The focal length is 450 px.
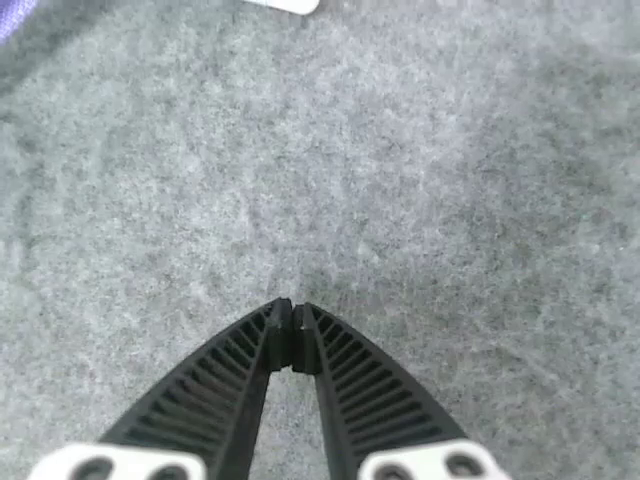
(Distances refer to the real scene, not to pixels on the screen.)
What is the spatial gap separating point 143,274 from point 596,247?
136mm

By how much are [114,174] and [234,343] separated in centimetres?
7.1

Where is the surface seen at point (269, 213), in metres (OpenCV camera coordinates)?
(-0.019, -0.008, 0.138)

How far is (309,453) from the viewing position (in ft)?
0.43

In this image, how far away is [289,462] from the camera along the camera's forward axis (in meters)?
0.13

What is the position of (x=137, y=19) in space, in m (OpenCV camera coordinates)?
(-0.062, -0.071, 0.145)

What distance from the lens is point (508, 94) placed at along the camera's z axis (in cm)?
14.1

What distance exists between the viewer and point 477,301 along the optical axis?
0.13 meters

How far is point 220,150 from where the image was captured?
140 mm

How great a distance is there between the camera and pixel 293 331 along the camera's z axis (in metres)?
0.12

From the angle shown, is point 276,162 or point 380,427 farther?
point 276,162

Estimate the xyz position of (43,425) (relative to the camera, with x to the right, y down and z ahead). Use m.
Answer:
(-0.084, 0.054, 0.133)

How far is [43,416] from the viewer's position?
0.436 ft

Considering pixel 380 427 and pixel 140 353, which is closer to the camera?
pixel 380 427

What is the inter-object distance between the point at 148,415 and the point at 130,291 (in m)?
0.06

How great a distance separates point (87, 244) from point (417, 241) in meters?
0.10

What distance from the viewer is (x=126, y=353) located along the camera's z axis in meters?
0.13

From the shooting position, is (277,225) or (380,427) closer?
(380,427)

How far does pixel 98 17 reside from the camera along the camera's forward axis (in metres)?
0.14

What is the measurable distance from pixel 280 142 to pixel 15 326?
0.10m

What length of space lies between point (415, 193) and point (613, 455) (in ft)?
0.31
